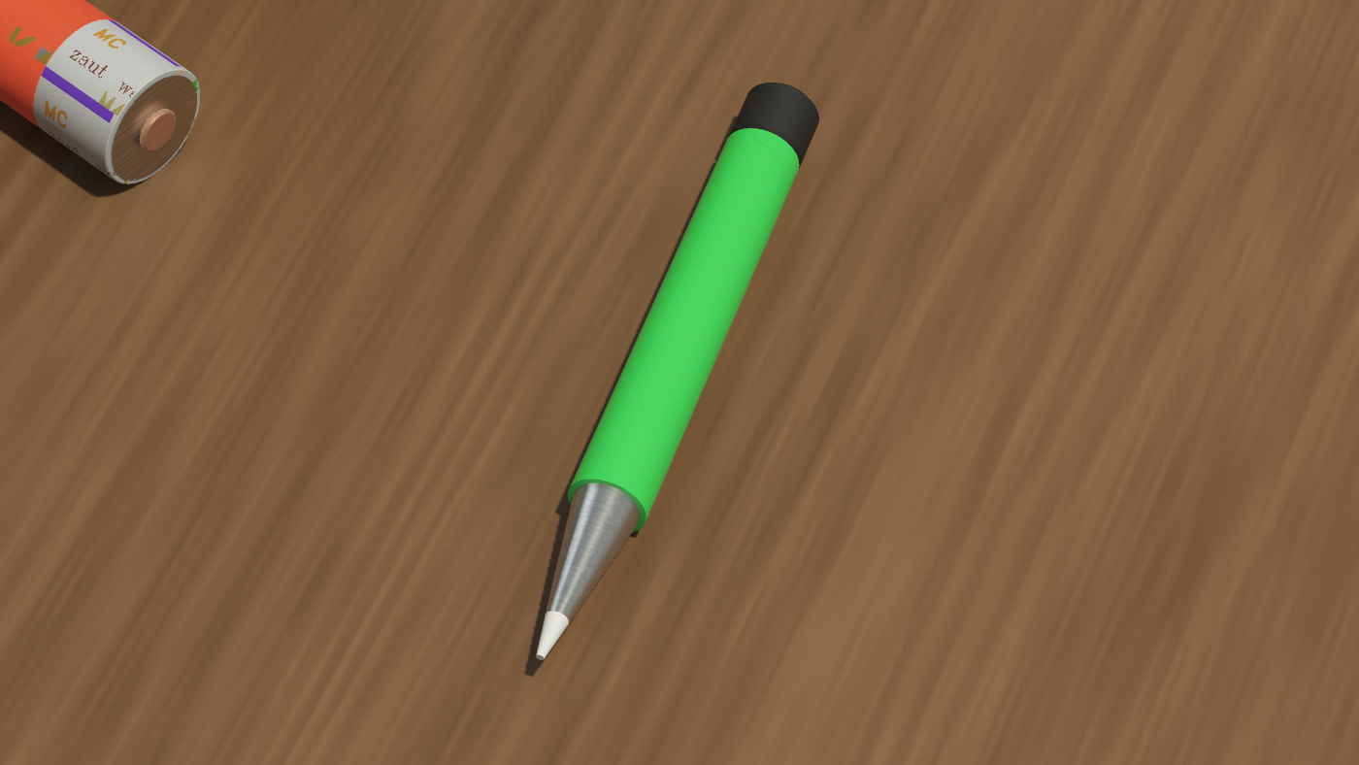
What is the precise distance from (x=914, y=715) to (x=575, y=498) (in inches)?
2.36

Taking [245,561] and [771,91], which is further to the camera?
[771,91]

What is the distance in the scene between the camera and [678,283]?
0.655m

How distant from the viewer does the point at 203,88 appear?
0.696m

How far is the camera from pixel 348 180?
0.684 m

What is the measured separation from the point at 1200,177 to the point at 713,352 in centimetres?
9.0

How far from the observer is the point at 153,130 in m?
0.674

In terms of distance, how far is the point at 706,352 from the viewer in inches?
25.59

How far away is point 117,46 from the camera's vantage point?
0.674 meters

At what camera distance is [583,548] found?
62.6 centimetres

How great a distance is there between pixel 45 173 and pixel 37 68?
0.74 inches

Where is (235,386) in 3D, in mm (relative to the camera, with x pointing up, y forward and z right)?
(-1, 657, -68)

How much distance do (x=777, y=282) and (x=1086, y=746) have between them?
9.7cm

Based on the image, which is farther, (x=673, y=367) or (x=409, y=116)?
(x=409, y=116)

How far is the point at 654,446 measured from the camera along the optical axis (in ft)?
2.089

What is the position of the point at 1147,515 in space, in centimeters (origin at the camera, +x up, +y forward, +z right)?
(-2.0, 64.3, 7.0)

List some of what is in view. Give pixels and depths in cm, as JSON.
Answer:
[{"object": "battery", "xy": [95, 86], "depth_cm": 66.9}]
